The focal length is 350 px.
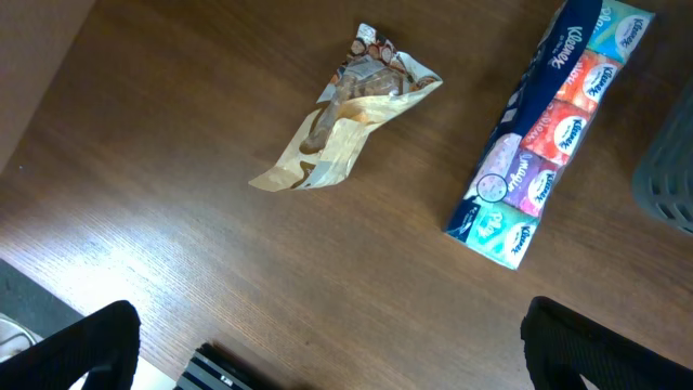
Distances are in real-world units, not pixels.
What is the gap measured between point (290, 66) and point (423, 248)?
0.26m

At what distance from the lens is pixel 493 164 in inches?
13.03

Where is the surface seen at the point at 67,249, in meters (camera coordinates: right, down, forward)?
(-0.357, 0.069, 0.444)

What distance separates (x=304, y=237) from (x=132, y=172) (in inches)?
9.27

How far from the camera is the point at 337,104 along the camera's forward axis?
0.36 metres

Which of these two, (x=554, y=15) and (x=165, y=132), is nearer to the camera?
(x=554, y=15)

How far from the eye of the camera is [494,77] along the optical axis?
1.276ft

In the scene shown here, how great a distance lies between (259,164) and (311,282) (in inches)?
5.95

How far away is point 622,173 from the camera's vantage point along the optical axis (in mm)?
368

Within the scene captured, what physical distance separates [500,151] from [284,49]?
273 mm

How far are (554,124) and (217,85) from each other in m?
0.37

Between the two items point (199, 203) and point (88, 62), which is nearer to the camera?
point (199, 203)

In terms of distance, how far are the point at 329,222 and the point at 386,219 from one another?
64mm

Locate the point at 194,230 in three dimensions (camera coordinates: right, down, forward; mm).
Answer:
(-185, 42, 424)

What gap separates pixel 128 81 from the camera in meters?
0.45

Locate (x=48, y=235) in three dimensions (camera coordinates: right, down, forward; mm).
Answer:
(-386, 52, 448)

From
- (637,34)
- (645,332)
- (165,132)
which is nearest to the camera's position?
(637,34)

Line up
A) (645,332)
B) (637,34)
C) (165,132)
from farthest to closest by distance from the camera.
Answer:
(165,132) > (645,332) > (637,34)

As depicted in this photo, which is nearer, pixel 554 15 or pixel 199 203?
pixel 554 15

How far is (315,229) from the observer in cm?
40.5

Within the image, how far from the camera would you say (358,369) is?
0.39 metres

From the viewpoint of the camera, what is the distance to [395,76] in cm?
34.6

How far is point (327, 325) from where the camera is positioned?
398 mm
